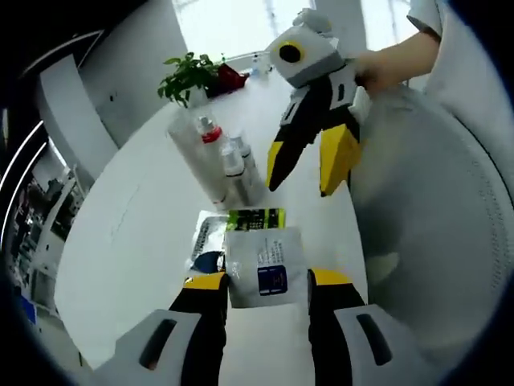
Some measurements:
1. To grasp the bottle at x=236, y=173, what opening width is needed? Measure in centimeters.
approx. 3.2 centimeters
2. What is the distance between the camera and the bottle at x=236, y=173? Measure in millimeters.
approx. 245 millimeters
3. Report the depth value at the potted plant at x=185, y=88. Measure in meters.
approx. 0.741 meters
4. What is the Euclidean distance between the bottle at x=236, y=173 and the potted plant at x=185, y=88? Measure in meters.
approx. 0.831 meters
